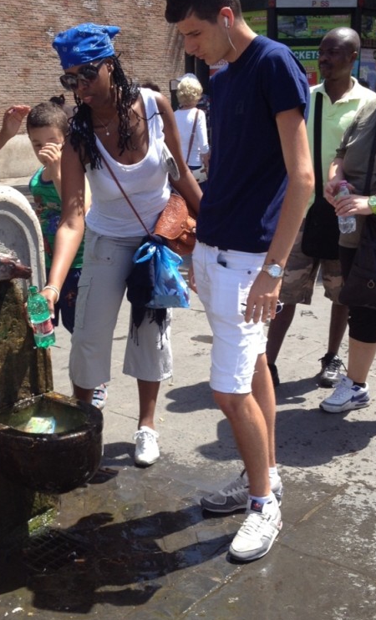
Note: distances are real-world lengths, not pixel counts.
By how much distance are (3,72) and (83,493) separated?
16577 mm

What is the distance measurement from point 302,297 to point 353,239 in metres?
0.70

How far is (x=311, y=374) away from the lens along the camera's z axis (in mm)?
5194

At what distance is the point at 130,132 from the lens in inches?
143

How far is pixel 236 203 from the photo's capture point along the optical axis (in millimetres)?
3126

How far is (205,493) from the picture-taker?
3730mm

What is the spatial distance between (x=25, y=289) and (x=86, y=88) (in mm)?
861

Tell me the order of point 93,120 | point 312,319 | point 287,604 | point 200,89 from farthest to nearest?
point 200,89, point 312,319, point 93,120, point 287,604

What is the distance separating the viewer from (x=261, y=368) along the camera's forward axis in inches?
130

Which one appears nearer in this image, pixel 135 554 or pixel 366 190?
pixel 135 554

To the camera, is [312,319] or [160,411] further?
[312,319]

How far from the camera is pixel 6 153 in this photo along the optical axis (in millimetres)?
18327

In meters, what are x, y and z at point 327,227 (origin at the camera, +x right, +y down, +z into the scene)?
(0.77, -0.46, 4.70)

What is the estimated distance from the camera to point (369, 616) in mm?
2818

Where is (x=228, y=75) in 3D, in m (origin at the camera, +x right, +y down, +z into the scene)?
(0.15, -0.86, 3.13)

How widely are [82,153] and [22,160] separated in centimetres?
1574

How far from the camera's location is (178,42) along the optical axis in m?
22.1

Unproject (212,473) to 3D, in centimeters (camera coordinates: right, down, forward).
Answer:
(12, 77, 394)

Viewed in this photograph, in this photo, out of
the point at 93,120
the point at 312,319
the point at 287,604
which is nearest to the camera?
the point at 287,604

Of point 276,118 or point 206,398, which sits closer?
point 276,118

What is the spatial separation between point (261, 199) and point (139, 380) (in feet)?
4.36

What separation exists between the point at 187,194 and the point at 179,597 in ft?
5.82

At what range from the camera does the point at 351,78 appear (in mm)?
4637
